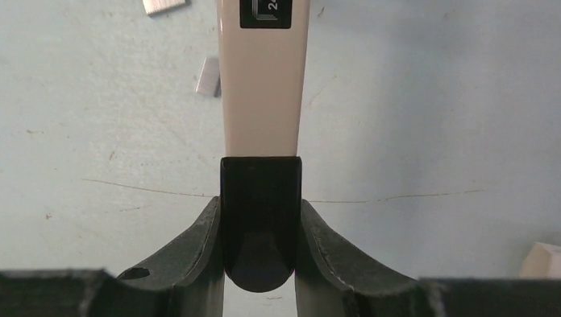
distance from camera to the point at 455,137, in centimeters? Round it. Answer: Around 22 cm.
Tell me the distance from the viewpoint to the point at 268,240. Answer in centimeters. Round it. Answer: Around 12 cm.
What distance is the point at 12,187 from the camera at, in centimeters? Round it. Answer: Around 23 cm.
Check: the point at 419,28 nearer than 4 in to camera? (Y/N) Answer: N.
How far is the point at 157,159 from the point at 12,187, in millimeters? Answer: Around 106 mm.
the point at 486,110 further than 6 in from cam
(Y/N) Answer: Y.
